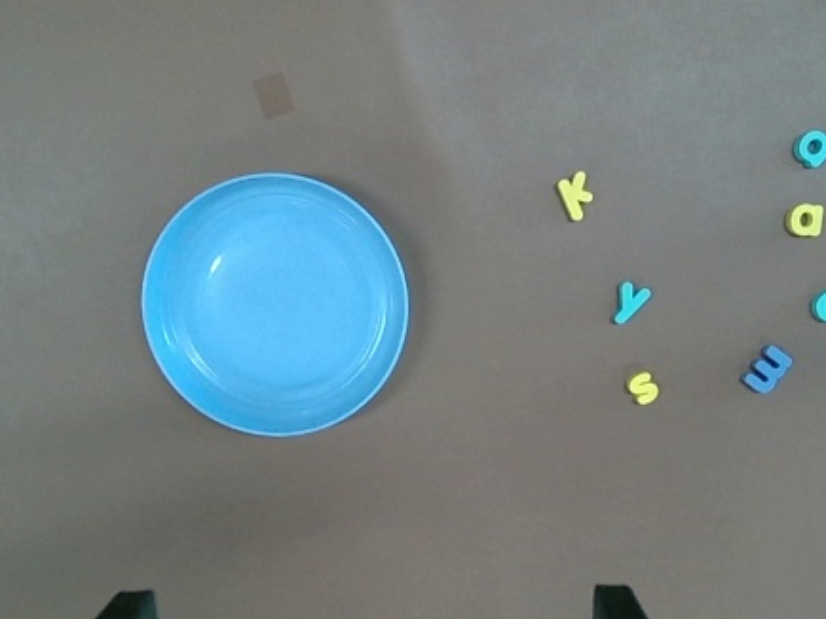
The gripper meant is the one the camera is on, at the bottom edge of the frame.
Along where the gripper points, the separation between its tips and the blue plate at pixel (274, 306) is 16.0 inches.
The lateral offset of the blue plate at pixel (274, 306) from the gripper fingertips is 4.2 inches left.
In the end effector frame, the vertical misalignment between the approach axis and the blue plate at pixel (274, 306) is 1.6 inches up.
